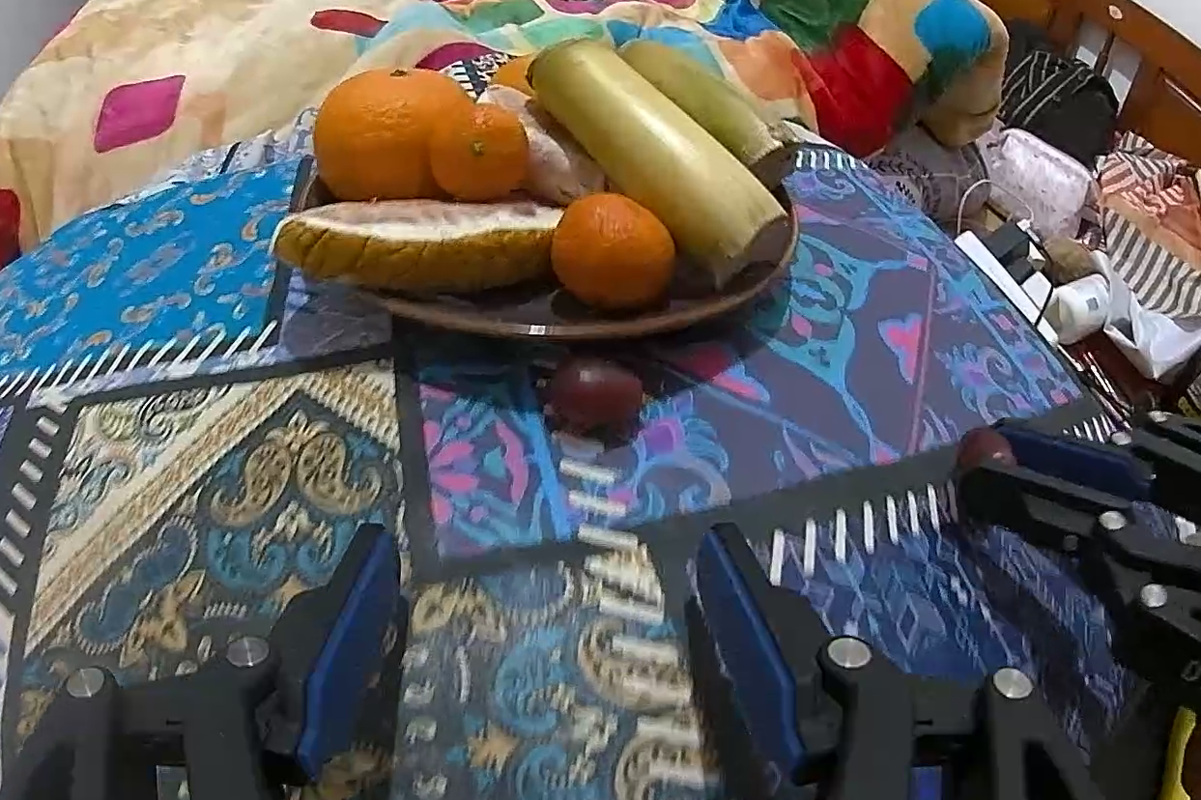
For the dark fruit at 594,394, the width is 1.0in.
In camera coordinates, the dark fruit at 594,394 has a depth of 6.2in.
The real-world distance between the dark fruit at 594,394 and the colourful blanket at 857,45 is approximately 24.6in.
